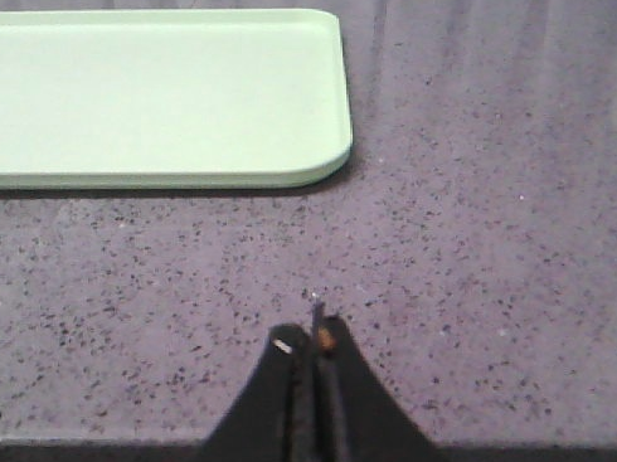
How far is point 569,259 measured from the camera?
0.795ft

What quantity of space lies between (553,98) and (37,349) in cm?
31.0

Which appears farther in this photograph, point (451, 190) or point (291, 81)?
point (291, 81)

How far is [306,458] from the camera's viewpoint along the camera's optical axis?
0.089 m

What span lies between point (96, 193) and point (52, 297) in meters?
0.074

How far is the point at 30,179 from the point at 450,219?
18.7 cm

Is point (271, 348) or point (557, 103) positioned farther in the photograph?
point (557, 103)

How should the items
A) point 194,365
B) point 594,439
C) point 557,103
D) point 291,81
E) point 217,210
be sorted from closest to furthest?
1. point 594,439
2. point 194,365
3. point 217,210
4. point 557,103
5. point 291,81

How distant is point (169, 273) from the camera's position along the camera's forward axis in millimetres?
238

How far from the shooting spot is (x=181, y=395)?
18.9cm

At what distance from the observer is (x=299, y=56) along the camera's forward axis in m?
0.435

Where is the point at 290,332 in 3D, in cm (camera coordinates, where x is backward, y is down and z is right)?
(-10.9, 1.8, -0.3)

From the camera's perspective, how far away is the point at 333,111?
1.168 feet

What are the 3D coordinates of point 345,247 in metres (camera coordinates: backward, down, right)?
(-0.250, 0.007, 0.015)

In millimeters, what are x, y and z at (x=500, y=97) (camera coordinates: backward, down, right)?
(-374, -81, 116)

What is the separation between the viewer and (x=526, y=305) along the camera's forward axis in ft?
0.724

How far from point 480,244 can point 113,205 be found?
0.524 feet

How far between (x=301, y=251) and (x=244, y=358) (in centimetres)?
6.0

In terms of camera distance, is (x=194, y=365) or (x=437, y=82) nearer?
(x=194, y=365)

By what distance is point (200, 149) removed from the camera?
0.318 m

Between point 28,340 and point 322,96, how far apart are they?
0.228 metres

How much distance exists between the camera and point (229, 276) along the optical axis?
236 millimetres

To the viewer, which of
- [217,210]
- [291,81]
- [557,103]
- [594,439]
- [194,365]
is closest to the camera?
[594,439]
